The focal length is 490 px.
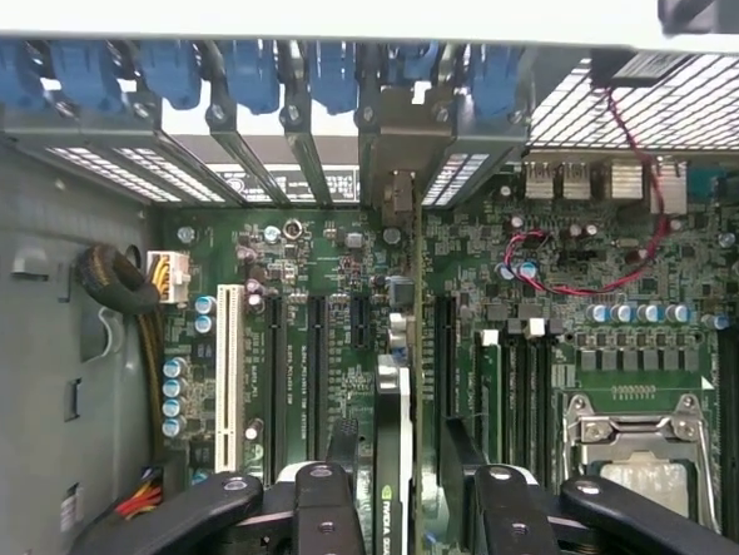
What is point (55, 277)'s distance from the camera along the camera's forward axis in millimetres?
170

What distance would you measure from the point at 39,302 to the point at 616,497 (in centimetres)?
17.4

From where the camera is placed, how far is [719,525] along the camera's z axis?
238 millimetres

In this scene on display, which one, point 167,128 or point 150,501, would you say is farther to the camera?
point 150,501

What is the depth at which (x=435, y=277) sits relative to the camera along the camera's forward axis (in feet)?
0.795

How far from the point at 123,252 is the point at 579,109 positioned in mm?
191

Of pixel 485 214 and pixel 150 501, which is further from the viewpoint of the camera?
pixel 485 214

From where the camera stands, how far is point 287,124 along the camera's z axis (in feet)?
0.443

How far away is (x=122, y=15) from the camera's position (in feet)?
0.303

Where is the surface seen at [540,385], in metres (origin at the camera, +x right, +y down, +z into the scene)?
(0.084, 0.053, 0.238)

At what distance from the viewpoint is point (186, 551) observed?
0.280 ft

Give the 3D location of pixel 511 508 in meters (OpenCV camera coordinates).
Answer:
(0.027, 0.044, 0.093)

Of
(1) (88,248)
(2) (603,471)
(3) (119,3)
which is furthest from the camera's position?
(2) (603,471)

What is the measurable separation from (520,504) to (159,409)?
0.632 ft

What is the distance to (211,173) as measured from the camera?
0.183 meters

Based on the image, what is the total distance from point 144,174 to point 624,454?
0.244 m

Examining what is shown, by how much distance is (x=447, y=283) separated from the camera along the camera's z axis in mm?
242
